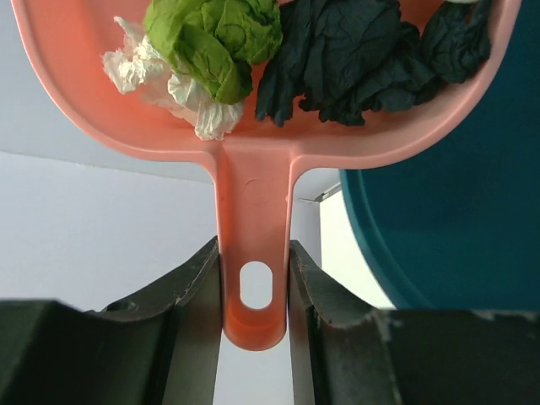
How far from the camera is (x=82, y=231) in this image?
0.590 metres

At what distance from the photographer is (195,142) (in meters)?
0.112

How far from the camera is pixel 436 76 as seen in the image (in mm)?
104

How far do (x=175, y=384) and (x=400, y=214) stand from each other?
0.135 meters

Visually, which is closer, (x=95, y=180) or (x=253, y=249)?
(x=253, y=249)

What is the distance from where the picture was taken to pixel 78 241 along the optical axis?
58.3 centimetres

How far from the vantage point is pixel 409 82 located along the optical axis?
10.5 cm

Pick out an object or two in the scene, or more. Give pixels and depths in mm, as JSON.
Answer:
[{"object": "paper scraps", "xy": [221, 38], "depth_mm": 99}]

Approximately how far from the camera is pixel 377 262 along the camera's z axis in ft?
0.489

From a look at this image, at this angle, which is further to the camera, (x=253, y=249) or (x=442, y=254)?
(x=442, y=254)

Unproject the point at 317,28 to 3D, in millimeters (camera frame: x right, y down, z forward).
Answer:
(15, -53, 99)

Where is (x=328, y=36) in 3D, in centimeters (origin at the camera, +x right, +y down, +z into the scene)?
(1.8, -5.1, 9.9)

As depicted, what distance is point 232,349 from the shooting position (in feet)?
2.070

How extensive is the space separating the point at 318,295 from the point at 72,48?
0.363 ft

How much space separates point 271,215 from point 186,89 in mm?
50

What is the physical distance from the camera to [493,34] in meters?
0.092

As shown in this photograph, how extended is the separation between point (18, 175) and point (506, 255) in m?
0.696

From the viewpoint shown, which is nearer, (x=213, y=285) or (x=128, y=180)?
(x=213, y=285)
